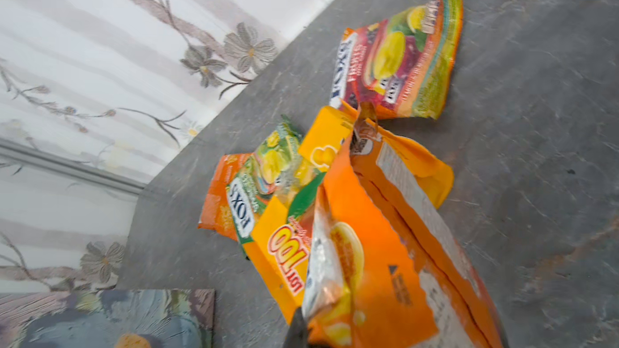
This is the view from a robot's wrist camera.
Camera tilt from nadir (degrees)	50
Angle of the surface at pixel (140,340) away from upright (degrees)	3
